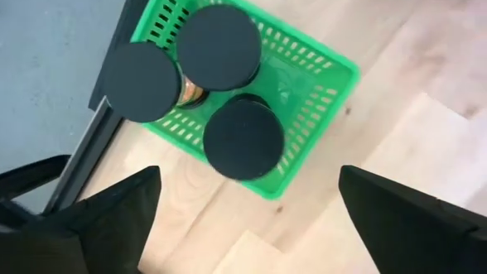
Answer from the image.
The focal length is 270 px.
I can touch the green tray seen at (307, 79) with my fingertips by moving 6.2 centimeters to the right, 1.6 centimeters up and 13.7 centimeters forward.
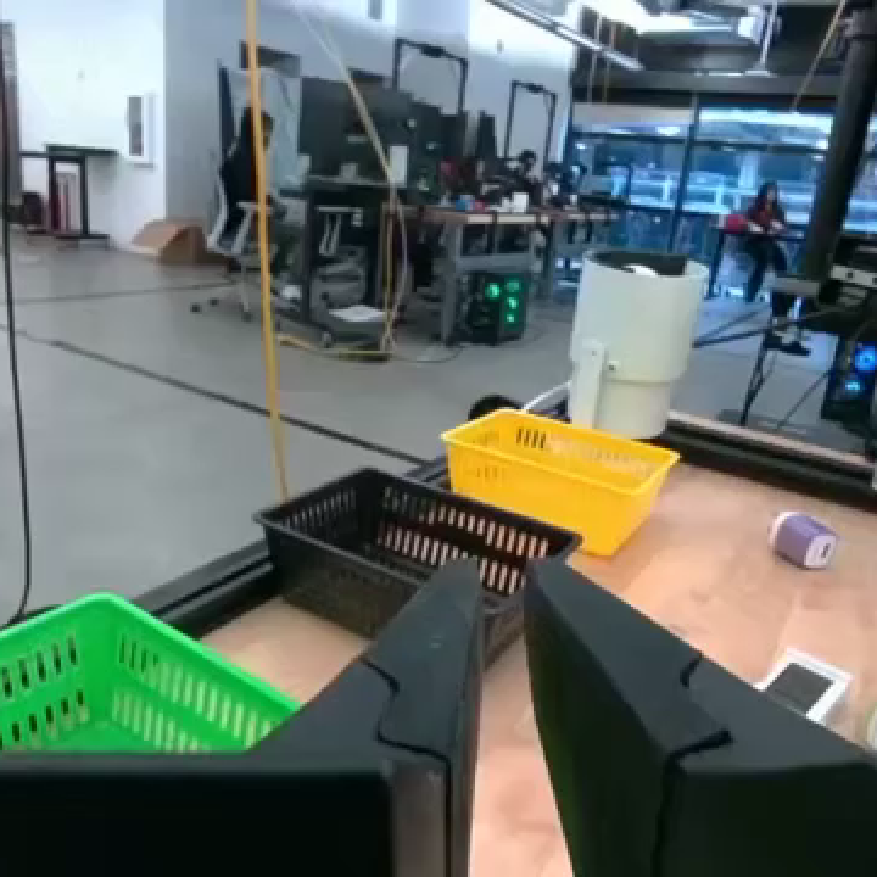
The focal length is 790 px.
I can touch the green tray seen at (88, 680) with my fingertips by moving 15.1 centimeters to the left, 14.9 centimeters down and 17.9 centimeters forward.
